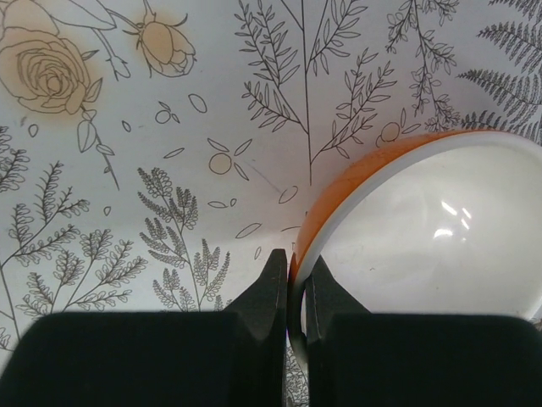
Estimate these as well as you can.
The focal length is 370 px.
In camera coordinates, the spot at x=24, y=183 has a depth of 14.1 cm.
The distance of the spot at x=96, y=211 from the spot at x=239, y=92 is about 7.4 cm.
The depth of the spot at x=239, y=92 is 14.2 cm.
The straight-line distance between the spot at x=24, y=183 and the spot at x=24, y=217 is 1.4 cm.
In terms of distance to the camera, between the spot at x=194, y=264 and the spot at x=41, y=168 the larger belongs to the spot at x=194, y=264.
